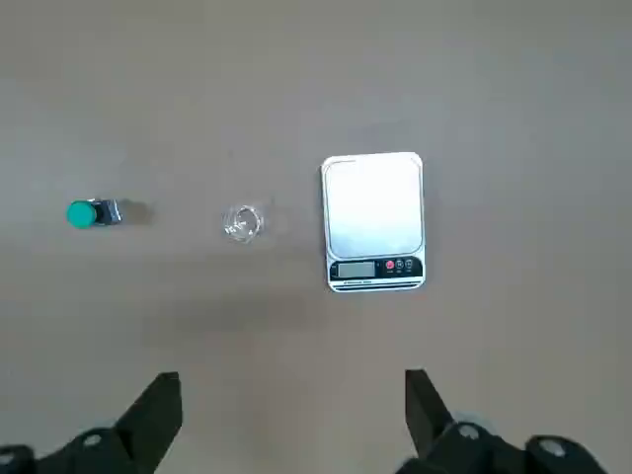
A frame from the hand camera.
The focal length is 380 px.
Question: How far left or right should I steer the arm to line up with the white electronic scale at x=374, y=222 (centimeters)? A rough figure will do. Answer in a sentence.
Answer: The left/right displacement of the white electronic scale at x=374, y=222 relative to the tool tip is 9 cm to the right.

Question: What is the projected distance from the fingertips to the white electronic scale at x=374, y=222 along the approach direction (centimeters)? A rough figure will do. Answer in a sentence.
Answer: Ignoring sideways offset, the white electronic scale at x=374, y=222 is ahead of the fingertips along the approach axis by 41 cm.

